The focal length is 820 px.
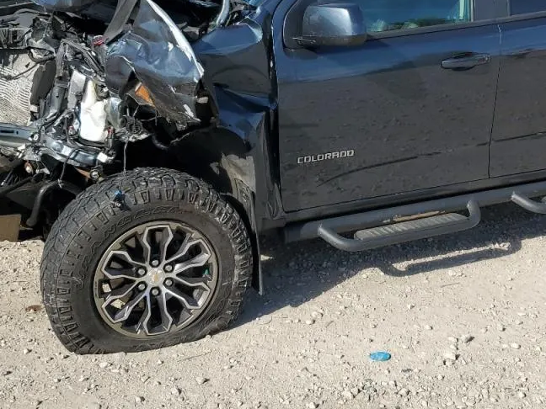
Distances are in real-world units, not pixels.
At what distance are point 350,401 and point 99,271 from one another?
3.89 ft

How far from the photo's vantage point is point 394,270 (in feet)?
15.1

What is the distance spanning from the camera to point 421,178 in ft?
13.7

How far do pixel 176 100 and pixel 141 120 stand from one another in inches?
13.0

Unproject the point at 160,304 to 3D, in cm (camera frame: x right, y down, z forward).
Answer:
(-50, 44, 376)

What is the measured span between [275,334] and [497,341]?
105 centimetres

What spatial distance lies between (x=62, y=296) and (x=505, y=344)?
200 cm

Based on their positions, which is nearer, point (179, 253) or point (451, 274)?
point (179, 253)

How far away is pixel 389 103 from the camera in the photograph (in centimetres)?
390

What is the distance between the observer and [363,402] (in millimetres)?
3413

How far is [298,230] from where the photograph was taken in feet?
13.1

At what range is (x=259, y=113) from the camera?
366 centimetres

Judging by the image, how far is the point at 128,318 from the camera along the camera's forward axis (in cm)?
376

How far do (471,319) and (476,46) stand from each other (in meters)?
1.37

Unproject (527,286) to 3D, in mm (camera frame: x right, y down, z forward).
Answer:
(1381, 447, 4426)

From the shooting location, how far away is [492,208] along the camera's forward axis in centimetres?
560

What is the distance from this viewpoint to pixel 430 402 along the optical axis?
11.1ft

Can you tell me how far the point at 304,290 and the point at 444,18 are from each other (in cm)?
160

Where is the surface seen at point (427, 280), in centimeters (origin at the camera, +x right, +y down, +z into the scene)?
(85, 42, 450)

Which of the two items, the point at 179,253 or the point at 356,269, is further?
the point at 356,269

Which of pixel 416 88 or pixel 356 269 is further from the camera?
pixel 356 269
